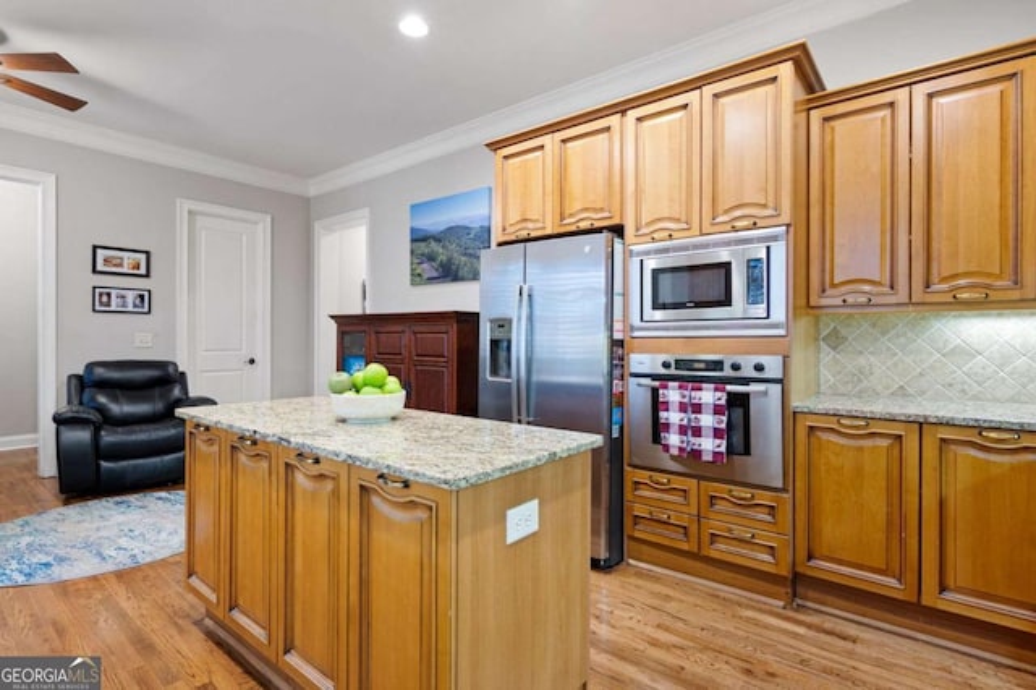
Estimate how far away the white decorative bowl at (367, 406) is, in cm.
185.1
